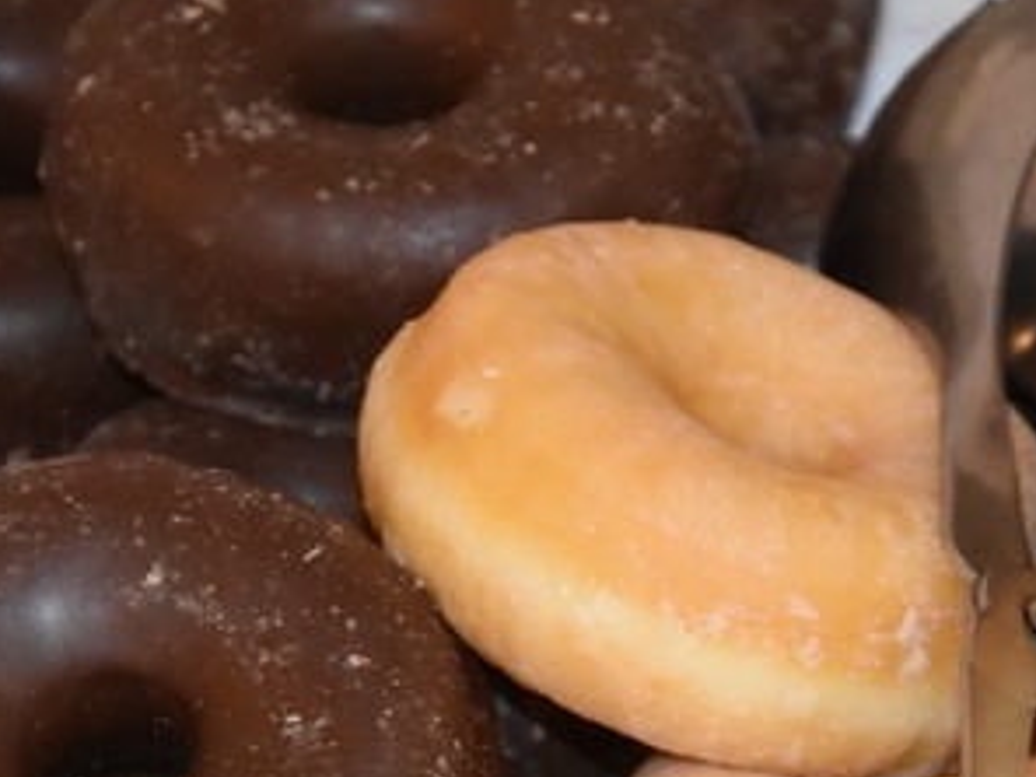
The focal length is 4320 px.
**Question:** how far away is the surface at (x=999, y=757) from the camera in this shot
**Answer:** approximately 50.5 cm

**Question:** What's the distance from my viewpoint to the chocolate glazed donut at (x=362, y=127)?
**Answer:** approximately 57.4 cm

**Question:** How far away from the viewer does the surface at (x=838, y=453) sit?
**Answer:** approximately 55.0 cm

